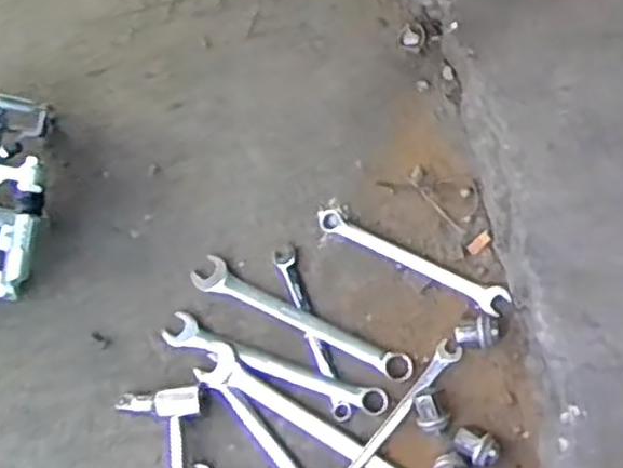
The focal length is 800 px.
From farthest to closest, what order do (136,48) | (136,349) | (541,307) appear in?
(136,48) → (136,349) → (541,307)

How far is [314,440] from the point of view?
656mm

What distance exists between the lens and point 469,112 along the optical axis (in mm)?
692

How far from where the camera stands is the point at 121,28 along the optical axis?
2.559ft

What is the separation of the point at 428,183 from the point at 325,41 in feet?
0.561

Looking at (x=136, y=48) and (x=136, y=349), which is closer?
(x=136, y=349)

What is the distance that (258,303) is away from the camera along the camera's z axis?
2.277 ft

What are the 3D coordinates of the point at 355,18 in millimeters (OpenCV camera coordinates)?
(42, -202, 752)

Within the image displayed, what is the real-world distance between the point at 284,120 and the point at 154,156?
0.121 m

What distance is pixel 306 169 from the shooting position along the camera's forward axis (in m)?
0.727

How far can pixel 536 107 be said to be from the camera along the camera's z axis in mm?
655

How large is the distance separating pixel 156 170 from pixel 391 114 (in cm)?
21.8

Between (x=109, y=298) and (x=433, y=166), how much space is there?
29.9 cm

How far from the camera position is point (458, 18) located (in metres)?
0.702

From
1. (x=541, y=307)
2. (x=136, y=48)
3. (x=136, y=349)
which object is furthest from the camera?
(x=136, y=48)

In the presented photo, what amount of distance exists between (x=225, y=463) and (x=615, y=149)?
0.410 metres

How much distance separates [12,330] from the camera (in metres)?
0.715

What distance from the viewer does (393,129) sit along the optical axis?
2.375 ft

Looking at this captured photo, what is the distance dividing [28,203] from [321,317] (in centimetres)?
25.2

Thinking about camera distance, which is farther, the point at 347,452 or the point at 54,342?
the point at 54,342

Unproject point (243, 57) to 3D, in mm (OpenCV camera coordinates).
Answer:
(-63, -164, 757)

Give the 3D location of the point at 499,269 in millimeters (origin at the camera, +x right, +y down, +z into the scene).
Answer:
(159, 30, 669)

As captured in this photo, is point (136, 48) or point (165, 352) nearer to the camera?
point (165, 352)
